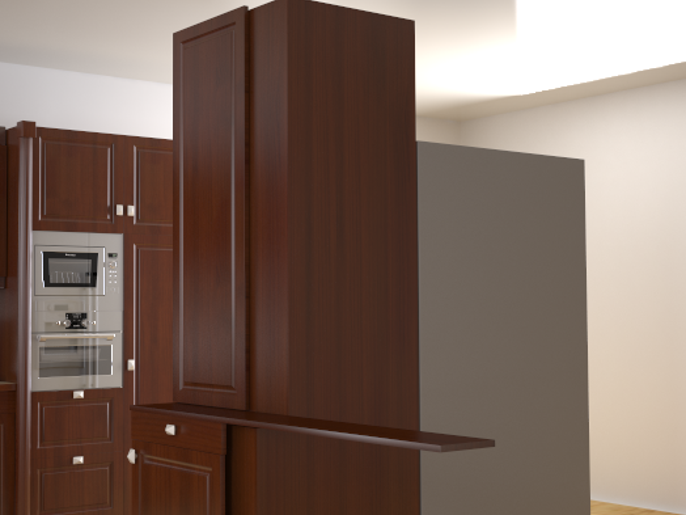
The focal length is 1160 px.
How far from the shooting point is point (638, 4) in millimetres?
4969

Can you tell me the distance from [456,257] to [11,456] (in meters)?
2.43

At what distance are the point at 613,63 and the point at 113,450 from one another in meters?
3.28

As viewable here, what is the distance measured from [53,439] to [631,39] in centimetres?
338

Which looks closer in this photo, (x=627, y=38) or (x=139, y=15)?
(x=139, y=15)

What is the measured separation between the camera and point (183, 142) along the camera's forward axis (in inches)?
171

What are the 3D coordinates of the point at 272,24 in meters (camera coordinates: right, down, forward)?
(-0.24, -0.79, 3.91)

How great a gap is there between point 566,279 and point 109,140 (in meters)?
2.43

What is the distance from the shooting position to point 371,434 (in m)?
3.19

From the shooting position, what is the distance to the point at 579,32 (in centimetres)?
546

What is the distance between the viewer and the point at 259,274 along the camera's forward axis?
3938mm

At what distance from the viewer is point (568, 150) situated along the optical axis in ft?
23.8

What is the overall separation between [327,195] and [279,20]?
610 millimetres

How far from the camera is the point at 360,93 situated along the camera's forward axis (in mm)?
4025

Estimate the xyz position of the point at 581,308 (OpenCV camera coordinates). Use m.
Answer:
(0.97, 0.21, 4.69)

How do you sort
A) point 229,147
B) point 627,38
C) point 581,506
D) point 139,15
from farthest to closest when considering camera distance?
point 627,38, point 139,15, point 581,506, point 229,147

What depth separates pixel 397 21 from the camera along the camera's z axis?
4.14 meters

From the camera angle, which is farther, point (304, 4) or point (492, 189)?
point (492, 189)

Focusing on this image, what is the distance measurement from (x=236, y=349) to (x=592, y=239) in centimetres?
363

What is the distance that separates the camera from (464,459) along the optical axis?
4261 millimetres

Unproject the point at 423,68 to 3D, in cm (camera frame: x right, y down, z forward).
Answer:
(44, -102, 626)

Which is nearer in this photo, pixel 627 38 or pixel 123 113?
pixel 627 38

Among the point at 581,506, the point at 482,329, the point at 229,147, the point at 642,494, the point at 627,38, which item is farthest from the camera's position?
the point at 642,494
